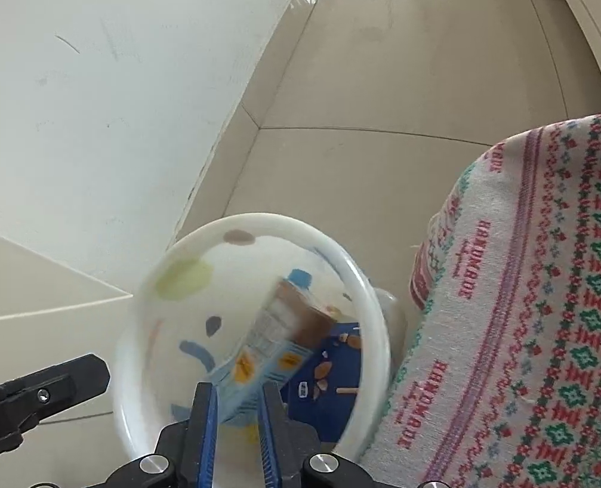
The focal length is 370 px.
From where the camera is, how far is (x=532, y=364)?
0.11 m

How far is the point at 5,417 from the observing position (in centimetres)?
9.4

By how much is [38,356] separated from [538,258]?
0.40 m

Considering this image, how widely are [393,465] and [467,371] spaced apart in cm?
4.4

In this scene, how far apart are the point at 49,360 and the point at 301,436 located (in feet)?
1.09

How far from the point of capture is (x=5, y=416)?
9.5 cm

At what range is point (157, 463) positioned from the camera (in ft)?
0.21

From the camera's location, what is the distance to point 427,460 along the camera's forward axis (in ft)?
0.37

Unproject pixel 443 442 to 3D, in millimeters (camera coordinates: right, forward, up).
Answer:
(56, 113, -69)

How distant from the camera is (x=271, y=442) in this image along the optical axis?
8.3 centimetres

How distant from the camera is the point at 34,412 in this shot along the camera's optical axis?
108 mm

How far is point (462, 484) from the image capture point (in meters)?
0.10

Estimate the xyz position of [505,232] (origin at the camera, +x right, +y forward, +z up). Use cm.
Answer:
(8.5, 13.4, 0.7)

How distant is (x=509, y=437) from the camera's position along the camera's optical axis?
0.10 meters

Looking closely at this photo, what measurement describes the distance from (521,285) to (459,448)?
0.06 meters

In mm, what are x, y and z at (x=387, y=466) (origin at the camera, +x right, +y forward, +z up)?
(37, 117, -81)
